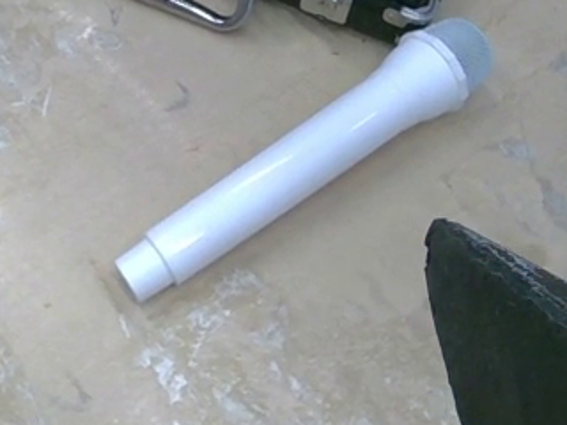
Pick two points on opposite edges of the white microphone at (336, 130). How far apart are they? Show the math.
Physical size ≈ 22.9 cm
Endpoints: (117, 269), (484, 38)
Size in pixels = sqrt((484 - 117)^2 + (269 - 38)^2) = 434 px
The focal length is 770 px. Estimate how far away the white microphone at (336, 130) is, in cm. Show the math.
Distance = focal length * physical size / size in pixels = 770 * 22.9 / 434 = 40.6 cm
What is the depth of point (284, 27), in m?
0.464
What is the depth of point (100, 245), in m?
0.401
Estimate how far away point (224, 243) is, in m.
0.380
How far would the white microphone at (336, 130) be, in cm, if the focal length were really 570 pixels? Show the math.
Distance = focal length * physical size / size in pixels = 570 * 22.9 / 434 = 30.1 cm
